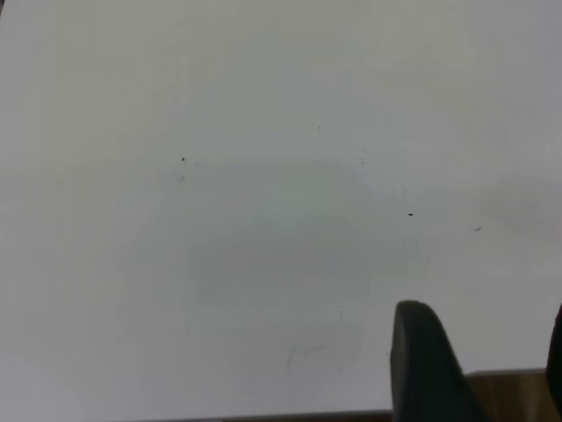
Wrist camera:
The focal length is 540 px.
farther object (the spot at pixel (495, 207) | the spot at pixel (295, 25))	the spot at pixel (295, 25)
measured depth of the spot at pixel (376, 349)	42 centimetres
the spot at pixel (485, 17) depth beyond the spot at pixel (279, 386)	16 centimetres
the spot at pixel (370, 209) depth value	48 centimetres
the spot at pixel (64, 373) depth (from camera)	42 centimetres
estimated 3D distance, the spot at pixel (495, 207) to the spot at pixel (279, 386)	24 centimetres
